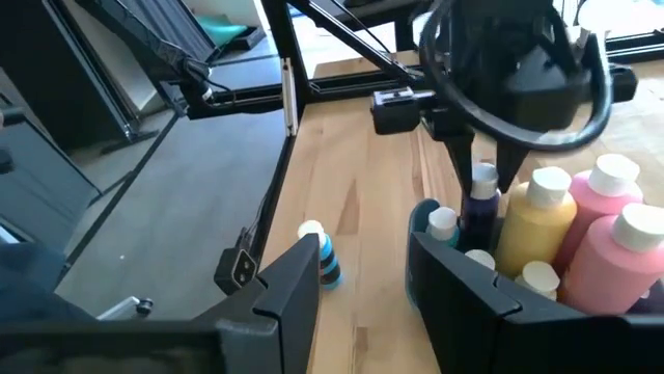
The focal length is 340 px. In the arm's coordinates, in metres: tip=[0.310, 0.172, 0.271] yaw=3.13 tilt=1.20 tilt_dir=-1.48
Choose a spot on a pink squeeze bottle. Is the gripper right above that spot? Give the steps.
Pink squeeze bottle: pixel (605, 190)
Where the gripper would land: below the image
Error right in the image ≈ 0.167 m
Error up in the image ≈ 0.122 m
Image right, in the arm's axes = (cos(yaw), sin(yaw)) = (cos(3.13), sin(3.13)) = (-1.000, 0.012)
Image up, in the arm's axes = (-sin(yaw), cos(yaw)) = (-0.012, -1.000)
Move = error right × image right + error up × image up = 0.167 × (-1.000, 0.012) + 0.122 × (-0.012, -1.000) = (-0.168, -0.120) m
New position = tip + move = (0.310, 0.172) + (-0.168, -0.120) = (0.142, 0.052) m
Distance to move = √((-0.168)² + (-0.120)²) = 0.206 m
Lined up (within 0.02 m)? 0.206 ≥ 0.02, so no
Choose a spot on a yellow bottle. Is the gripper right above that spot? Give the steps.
Yellow bottle: pixel (541, 214)
Where the gripper would land: below the image
Error right in the image ≈ 0.117 m
Error up in the image ≈ 0.113 m
Image right, in the arm's axes = (cos(yaw), sin(yaw)) = (cos(3.13), sin(3.13)) = (-1.000, 0.012)
Image up, in the arm's axes = (-sin(yaw), cos(yaw)) = (-0.012, -1.000)
Move = error right × image right + error up × image up = 0.117 × (-1.000, 0.012) + 0.113 × (-0.012, -1.000) = (-0.118, -0.112) m
New position = tip + move = (0.310, 0.172) + (-0.118, -0.112) = (0.192, 0.060) m
Distance to move = √((-0.118)² + (-0.112)²) = 0.163 m
Lined up (within 0.02 m)? 0.163 ≥ 0.02, so no
